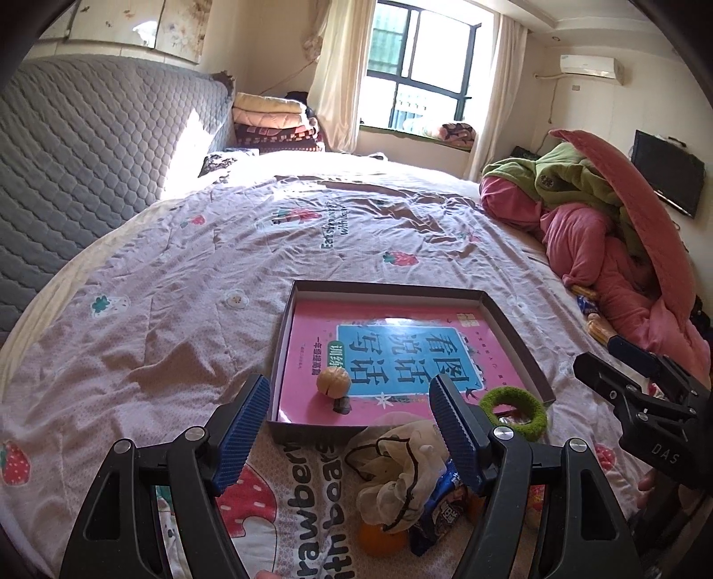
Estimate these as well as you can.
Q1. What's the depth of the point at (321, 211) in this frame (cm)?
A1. 65.5 cm.

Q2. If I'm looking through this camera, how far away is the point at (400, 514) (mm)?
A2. 115 mm.

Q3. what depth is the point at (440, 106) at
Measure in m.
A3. 2.755 m.

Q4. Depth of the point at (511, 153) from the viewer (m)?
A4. 2.484 m.

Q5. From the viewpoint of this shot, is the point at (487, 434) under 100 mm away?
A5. Yes.

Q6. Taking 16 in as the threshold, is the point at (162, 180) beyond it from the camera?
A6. Yes.

